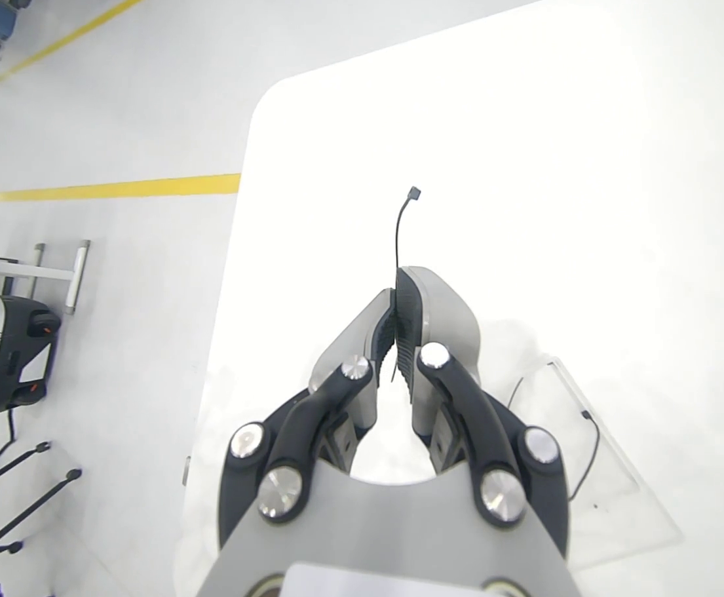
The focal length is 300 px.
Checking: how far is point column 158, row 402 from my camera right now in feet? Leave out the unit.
5.2
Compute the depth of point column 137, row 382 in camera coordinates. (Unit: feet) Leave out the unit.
5.5
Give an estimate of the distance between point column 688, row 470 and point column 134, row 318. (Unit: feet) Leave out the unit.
7.1
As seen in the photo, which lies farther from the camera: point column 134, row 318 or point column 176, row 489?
point column 134, row 318
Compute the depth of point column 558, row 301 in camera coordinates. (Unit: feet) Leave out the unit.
0.6
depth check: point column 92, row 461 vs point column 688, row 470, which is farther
point column 92, row 461
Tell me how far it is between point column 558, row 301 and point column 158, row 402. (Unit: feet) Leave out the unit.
6.1
